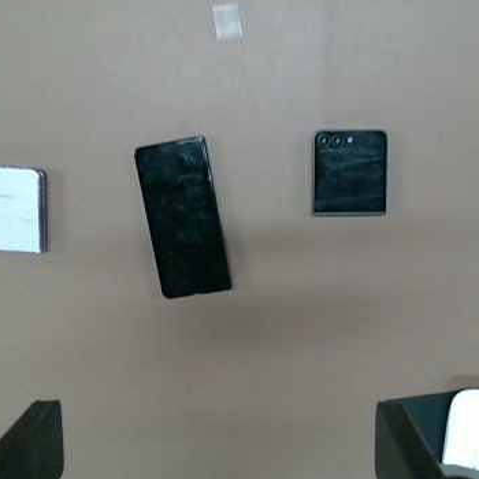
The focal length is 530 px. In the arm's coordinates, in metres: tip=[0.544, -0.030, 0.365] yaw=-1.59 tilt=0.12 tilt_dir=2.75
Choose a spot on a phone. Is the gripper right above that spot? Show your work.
Phone: at (174, 173)
Going straight down, the gripper lands at: (259, 200)
Gap right in the image ≈ -0.083 m
Gap up in the image ≈ 0.029 m
Image right, in the arm's axes = (cos(yaw), sin(yaw)) = (cos(-1.59), sin(-1.59)) = (-0.019, -1.000)
Image up, in the arm's axes = (-sin(yaw), cos(yaw)) = (1.000, -0.019)
Move = gap right × image right + gap up × image up = -0.083 × (-0.019, -1.000) + 0.029 × (1.000, -0.019) = (0.031, 0.082) m
New position = tip + move = (0.544, -0.030) + (0.031, 0.082) = (0.575, 0.052) m
Length of the move = √(0.031² + 0.082²) = 0.088 m
Lined up (within 0.02 m)? 0.088 ≥ 0.02, so no
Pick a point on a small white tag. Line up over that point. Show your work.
Small white tag: at (226, 15)
Going straight down, the gripper lands at: (259, 200)
Gap right in the image ≈ -0.027 m
Gap up in the image ≈ 0.177 m
Image right, in the arm's axes = (cos(yaw), sin(yaw)) = (cos(-1.59), sin(-1.59)) = (-0.019, -1.000)
Image up, in the arm's axes = (-sin(yaw), cos(yaw)) = (1.000, -0.019)
Move = gap right × image right + gap up × image up = -0.027 × (-0.019, -1.000) + 0.177 × (1.000, -0.019) = (0.178, 0.024) m
New position = tip + move = (0.544, -0.030) + (0.178, 0.024) = (0.722, -0.006) m
Length of the move = √(0.178² + 0.024²) = 0.180 m
Lined up before moving (within 0.02 m)? 0.180 ≥ 0.02, so no
